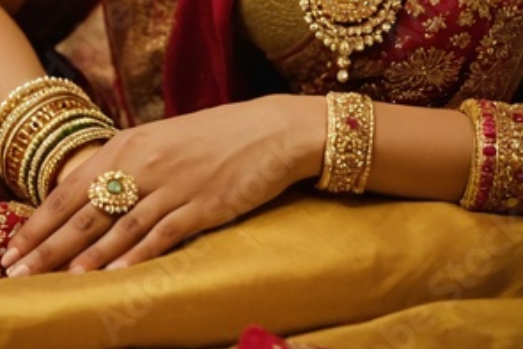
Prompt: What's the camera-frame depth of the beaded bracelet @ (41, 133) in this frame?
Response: approx. 89.1 cm

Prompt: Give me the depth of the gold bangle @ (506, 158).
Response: approx. 84.0 cm

